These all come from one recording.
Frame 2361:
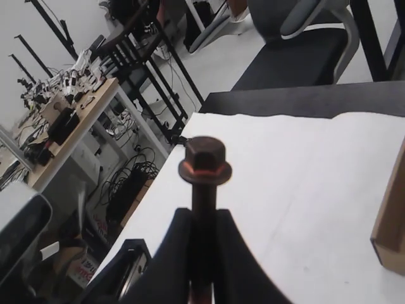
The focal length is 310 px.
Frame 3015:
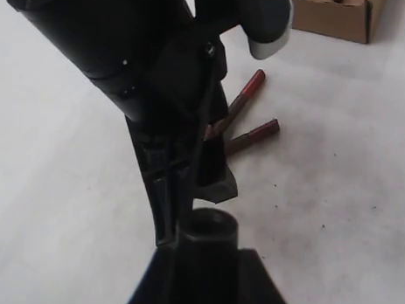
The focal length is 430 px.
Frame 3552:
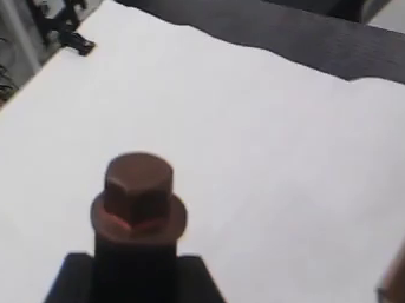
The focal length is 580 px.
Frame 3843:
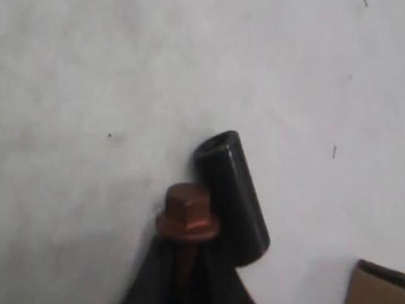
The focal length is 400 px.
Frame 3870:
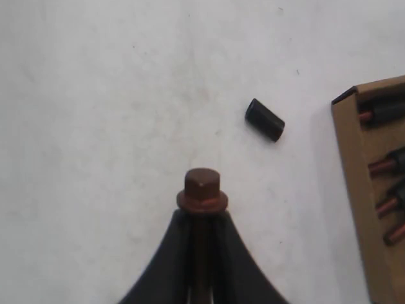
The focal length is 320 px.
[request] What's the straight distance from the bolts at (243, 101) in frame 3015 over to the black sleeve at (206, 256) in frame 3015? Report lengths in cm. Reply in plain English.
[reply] Roughly 26 centimeters in a straight line.
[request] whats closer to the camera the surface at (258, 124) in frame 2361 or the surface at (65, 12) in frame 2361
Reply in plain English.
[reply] The nearer one is the surface at (258, 124) in frame 2361.
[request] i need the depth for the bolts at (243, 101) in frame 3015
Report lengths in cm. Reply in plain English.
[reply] It's 35 centimeters away.
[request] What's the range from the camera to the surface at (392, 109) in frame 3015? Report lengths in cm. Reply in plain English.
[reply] The depth is 31 centimeters.
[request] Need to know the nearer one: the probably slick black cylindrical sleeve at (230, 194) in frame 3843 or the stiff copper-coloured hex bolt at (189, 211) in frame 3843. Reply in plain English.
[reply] That would be the stiff copper-coloured hex bolt.
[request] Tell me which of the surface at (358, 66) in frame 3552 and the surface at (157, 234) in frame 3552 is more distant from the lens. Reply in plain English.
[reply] The surface at (358, 66) in frame 3552 is further away.
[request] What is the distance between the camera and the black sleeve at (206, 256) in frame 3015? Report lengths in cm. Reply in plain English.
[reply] Close to 10 centimeters.
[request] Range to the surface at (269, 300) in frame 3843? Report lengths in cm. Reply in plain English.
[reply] Maybe 15 centimeters.
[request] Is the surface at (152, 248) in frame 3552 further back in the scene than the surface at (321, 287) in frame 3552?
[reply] No
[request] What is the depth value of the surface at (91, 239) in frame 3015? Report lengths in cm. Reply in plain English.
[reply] Depth: 35 centimeters.
